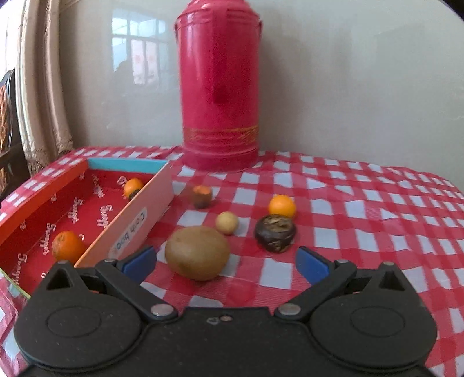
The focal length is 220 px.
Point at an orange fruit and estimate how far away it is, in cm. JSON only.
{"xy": [281, 204], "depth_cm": 25.3}
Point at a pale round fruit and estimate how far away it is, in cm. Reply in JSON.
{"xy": [197, 253], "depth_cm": 17.6}
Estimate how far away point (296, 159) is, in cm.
42.4
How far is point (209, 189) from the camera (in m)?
0.290
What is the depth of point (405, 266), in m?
0.179
